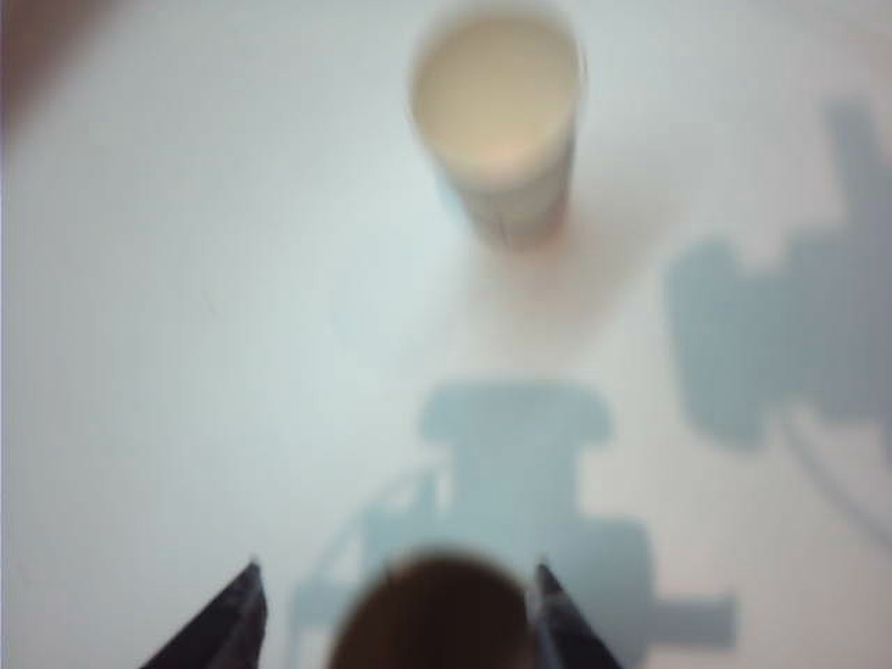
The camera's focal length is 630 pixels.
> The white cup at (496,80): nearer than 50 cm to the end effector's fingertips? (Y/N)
Y
